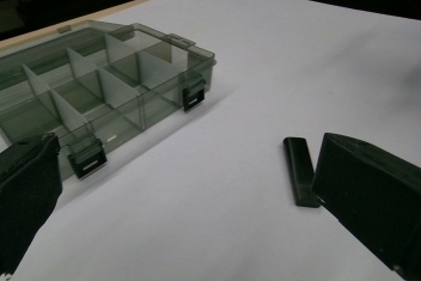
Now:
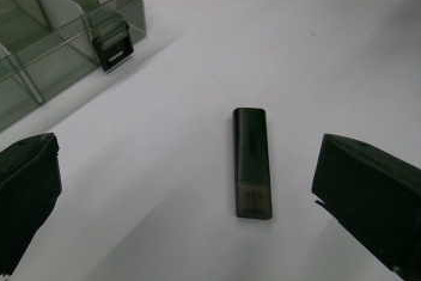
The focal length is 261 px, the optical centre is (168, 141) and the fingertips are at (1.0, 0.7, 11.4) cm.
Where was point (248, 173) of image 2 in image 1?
[301, 176]
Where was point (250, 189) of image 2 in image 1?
[303, 187]
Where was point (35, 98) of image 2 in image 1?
[140, 126]
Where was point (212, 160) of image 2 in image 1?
[272, 171]
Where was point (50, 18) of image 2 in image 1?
[143, 75]
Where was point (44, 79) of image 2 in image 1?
[148, 114]
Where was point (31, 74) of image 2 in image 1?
[145, 110]
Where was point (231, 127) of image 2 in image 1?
[283, 150]
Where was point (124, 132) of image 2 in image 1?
[206, 151]
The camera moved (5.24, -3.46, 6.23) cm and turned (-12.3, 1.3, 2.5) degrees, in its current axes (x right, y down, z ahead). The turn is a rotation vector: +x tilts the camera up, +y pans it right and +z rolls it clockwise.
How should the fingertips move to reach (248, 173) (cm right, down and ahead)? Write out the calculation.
Match in image 1: (301, 176)
Lens distortion: small
Corrected for the turn = (301, 176) rotated by (12.3, -1.3, -2.5) degrees = (293, 114)
Shift in y = 114 - 173 = -59 px
Pixels from centre = 114 - 141 = -27 px
Depth = (focal length * move down - pixels from centre * move ahead) / shift = (261 * (-3.46) - (-27) * 6.23) / (-59) = (-903.06 - (-168.21)) / (-59) = -734.85 / (-59) = 12.5 cm
Right of the camera = (x - centre x) * depth / focal length = (248 - 168) * 12.5 / 261 = 3.8 cm
Down from the camera = (y - centre y) * depth / focal length = (173 - 141) * 12.5 / 261 = 1.5 cm
From the fingertips = (right, down, depth) - fingertips = (3.8, 1.5, 12.5) - (1.0, 0.7, 11.4) = (2.8, 0.8, 1.1) cm
If I closed now, would that point be between the fingertips? maybe
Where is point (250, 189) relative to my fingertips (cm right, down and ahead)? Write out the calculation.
Match in image 1: (303, 187)
Lens distortion: small
Corrected for the turn = (303, 187) rotated by (12.3, -1.3, -2.5) degrees = (295, 125)
Shift in y = 125 - 189 = -64 px
Pixels from centre = 125 - 141 = -16 px
Depth = (focal length * move down - pixels from centre * move ahead) / shift = (261 * (-3.46) - (-16) * 6.23) / (-64) = (-903.06 - (-99.68)) / (-64) = -803.38 / (-64) = 12.6 cm
Right of the camera = (x - centre x) * depth / focal length = (250 - 168) * 12.6 / 261 = 4.0 cm
Down from the camera = (y - centre y) * depth / focal length = (189 - 141) * 12.6 / 261 = 2.3 cm
From the fingertips = (right, down, depth) - fingertips = (4.0, 2.3, 12.6) - (1.0, 0.7, 11.4) = (3.0, 1.6, 1.2) cm
If I closed now, would that point be between the fingertips? no
